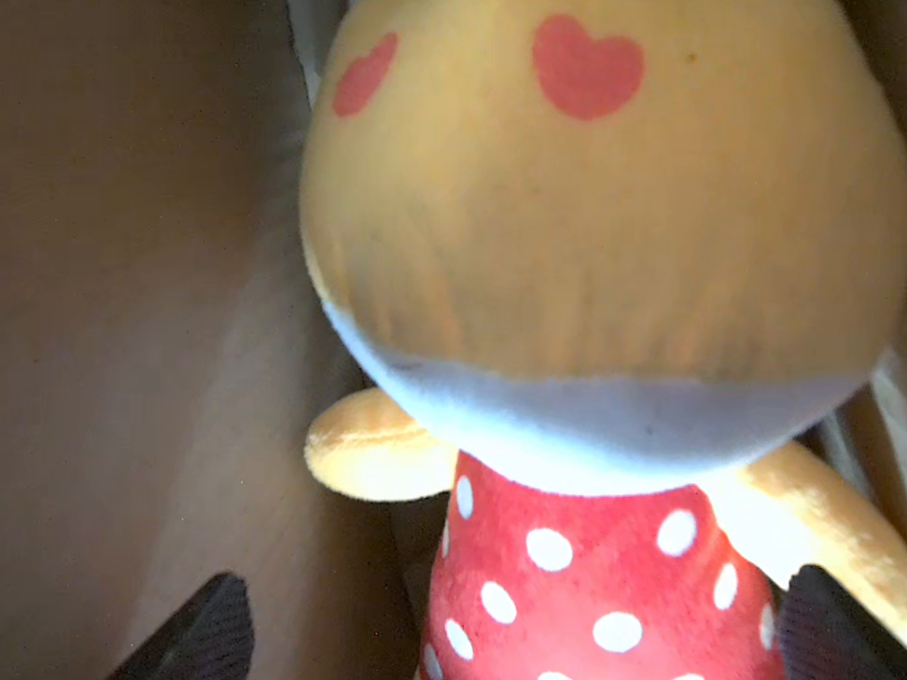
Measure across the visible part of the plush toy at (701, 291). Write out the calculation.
Real size ≈ 8.9 cm
Edges: (325, 309), (905, 282)
Apparent size = √((905 − 325)² + (309 − 282)²) = 581 px
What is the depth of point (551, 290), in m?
0.088
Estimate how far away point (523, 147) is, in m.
0.087
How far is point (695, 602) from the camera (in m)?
0.117
